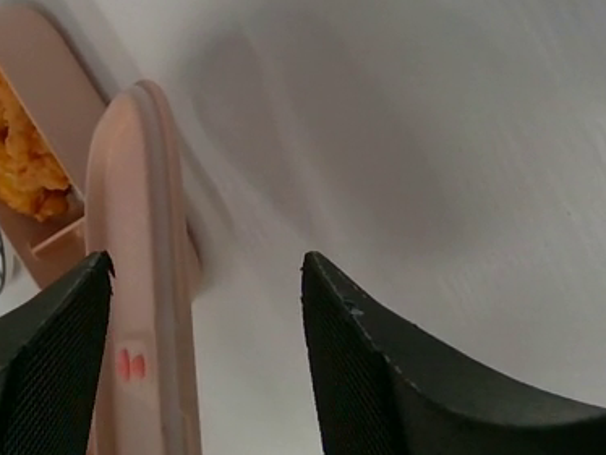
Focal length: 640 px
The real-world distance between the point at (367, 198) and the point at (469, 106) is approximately 2.2 inches.
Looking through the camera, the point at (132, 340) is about 7.4 inches away.
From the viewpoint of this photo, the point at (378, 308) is 4.3 inches away.
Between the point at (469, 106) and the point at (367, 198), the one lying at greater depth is the point at (367, 198).
